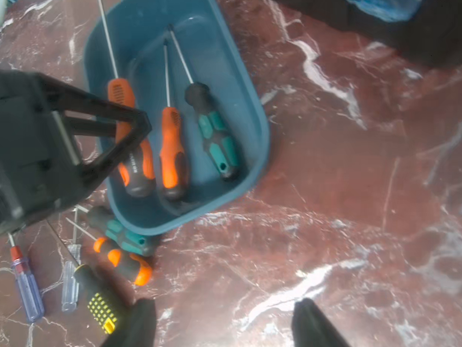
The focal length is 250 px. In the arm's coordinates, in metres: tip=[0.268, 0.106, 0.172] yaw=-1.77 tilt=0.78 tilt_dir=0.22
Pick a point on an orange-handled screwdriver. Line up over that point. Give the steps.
Orange-handled screwdriver: at (173, 163)
Going straight down, the gripper lands at: (286, 264)
Error right in the image ≈ -0.109 m
Error up in the image ≈ 0.093 m
Image right, in the arm's axes = (cos(yaw), sin(yaw)) = (cos(-1.77), sin(-1.77)) = (-0.198, -0.980)
Image up, in the arm's axes = (-sin(yaw), cos(yaw)) = (0.980, -0.198)
Move = error right * image right + error up * image up = -0.109 * (-0.198, -0.980) + 0.093 * (0.980, -0.198) = (0.113, 0.088) m
New position = tip + move = (0.268, 0.106) + (0.113, 0.088) = (0.381, 0.194) m
Length of the move = sqrt(0.113^2 + 0.088^2) = 0.143 m
Lined up before the move (within 0.02 m)? 0.143 >= 0.02, so no
